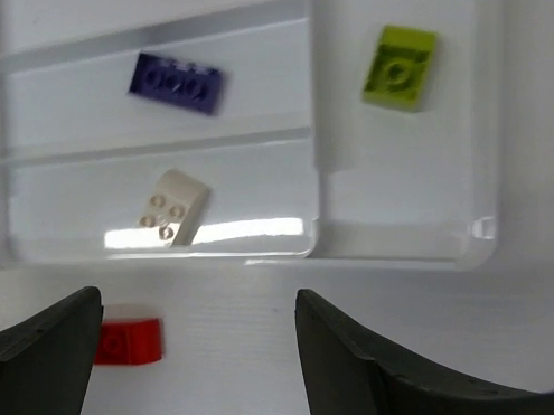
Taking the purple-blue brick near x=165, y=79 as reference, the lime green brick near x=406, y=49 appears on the right side in the photo.
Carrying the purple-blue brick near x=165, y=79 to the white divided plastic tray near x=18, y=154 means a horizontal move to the left in the frame.
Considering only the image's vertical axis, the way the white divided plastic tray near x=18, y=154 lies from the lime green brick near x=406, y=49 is down.
